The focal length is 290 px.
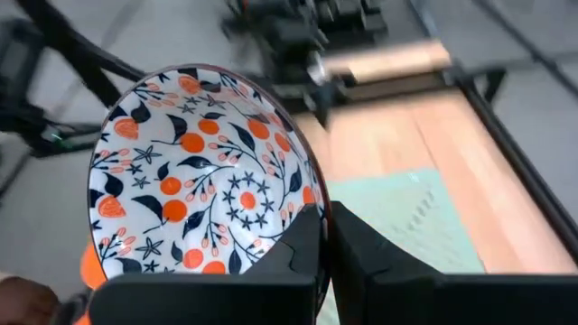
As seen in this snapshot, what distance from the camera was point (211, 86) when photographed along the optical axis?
12.4 cm

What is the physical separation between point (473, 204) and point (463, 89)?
0.271 meters

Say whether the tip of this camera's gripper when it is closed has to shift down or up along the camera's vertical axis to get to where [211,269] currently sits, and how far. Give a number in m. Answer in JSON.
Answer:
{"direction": "down", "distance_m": 0.035}

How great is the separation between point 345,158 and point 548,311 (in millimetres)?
527

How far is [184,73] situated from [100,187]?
3.09 inches

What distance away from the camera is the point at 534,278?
1.37 inches

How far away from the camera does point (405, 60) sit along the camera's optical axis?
0.686m

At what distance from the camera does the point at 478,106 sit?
0.548 m

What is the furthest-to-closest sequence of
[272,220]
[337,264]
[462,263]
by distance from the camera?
[462,263] → [272,220] → [337,264]

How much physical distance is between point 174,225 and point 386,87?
59.5cm

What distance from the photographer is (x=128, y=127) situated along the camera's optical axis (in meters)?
0.146

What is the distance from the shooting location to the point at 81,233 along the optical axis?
595mm

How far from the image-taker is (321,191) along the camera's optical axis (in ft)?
0.310

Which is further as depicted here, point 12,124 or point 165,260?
point 12,124

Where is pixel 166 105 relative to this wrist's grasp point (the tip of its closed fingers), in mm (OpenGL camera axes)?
(-71, 48, -31)

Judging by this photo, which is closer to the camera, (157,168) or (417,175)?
(157,168)

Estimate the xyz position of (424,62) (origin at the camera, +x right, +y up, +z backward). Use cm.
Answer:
(31.0, 23.8, -66.9)

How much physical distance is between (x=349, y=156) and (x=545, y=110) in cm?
164.8

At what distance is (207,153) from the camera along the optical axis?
0.507ft

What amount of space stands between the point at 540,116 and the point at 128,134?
2008 mm

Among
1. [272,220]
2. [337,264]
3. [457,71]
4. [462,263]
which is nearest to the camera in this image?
[337,264]

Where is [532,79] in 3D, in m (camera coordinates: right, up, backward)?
(1.438, 0.511, -1.716)

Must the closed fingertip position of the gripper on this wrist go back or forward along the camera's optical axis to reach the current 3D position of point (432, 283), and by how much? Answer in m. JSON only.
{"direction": "back", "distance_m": 0.071}

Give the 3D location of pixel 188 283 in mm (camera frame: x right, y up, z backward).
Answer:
(-12, -14, -34)

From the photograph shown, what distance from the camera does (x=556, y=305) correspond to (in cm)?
3.5

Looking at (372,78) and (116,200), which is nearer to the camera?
(116,200)

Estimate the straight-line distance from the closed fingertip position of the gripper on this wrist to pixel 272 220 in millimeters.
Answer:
39
